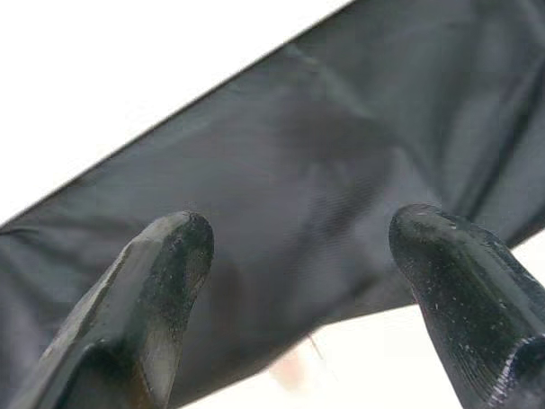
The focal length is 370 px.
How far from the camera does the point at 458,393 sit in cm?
7.2

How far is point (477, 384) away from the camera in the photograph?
0.211 feet

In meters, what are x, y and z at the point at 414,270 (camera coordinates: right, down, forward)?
(0.034, 0.016, 0.088)

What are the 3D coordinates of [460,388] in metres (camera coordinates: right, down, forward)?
(0.036, 0.036, 0.070)

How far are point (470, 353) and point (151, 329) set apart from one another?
5.7 cm

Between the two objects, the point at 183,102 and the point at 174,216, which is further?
the point at 183,102

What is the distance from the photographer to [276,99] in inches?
7.60

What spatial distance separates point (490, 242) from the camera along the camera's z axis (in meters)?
0.071

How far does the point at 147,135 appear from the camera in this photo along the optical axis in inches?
7.49

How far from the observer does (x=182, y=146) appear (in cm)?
19.0

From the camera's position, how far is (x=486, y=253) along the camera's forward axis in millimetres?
68

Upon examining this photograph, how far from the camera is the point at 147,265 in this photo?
6.8 centimetres

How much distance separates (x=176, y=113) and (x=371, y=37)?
4.52 inches

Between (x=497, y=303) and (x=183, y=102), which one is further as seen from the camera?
(x=183, y=102)

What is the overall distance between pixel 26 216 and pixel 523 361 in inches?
8.10

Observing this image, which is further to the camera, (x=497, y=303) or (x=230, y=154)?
(x=230, y=154)

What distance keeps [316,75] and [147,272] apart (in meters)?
0.161

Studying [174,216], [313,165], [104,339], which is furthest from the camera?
[313,165]

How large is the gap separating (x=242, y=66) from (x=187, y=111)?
37 millimetres

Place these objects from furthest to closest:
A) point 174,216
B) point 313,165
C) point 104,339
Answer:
point 313,165 > point 174,216 > point 104,339

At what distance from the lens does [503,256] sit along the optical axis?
6.7cm

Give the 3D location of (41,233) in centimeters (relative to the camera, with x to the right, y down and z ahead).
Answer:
(-11.7, 1.5, 18.3)

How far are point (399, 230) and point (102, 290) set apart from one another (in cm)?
7.2
